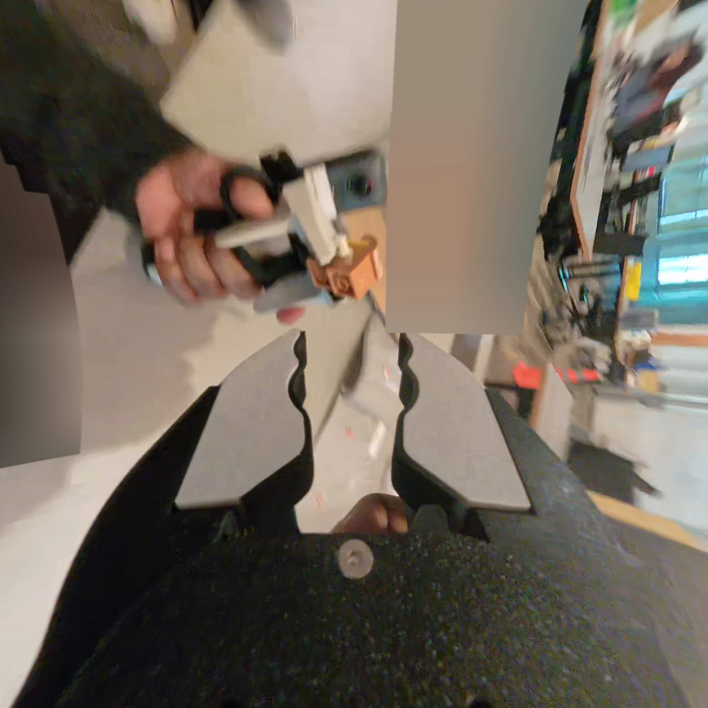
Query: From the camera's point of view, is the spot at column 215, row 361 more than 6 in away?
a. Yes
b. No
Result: a
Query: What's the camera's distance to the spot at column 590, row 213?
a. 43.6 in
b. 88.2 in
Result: b
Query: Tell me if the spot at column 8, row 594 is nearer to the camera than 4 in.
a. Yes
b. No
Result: b
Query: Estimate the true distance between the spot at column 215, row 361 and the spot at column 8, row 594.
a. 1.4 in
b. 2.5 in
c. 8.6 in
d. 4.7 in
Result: c
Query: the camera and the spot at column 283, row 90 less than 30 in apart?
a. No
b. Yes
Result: b
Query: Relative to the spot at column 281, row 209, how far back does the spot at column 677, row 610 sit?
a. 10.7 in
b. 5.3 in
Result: a
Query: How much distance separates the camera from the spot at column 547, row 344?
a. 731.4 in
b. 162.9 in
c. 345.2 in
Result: b
